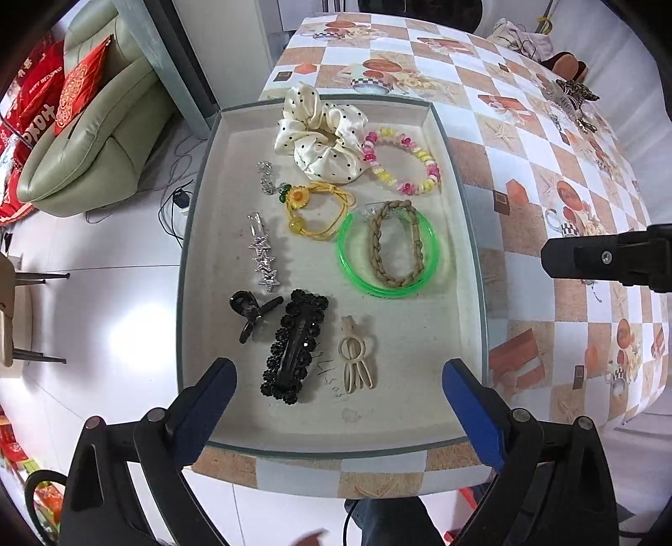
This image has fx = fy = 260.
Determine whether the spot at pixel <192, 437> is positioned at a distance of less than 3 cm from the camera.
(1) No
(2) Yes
(1)
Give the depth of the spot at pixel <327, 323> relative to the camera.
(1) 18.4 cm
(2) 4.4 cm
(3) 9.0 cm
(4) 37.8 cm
(1)
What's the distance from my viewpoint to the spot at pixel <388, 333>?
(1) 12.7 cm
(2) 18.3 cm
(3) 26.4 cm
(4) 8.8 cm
(2)
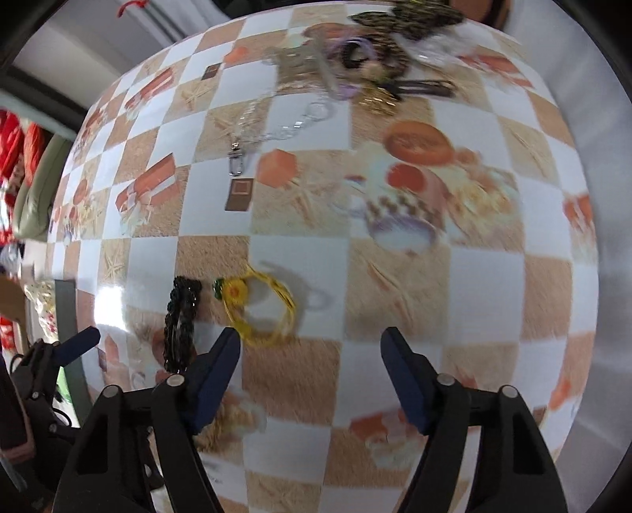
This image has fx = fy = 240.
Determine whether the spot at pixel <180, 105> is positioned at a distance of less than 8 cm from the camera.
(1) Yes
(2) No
(2)
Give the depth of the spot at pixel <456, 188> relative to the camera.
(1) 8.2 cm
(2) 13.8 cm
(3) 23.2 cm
(2)
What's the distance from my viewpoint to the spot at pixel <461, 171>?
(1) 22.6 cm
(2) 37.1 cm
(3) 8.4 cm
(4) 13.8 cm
(4)
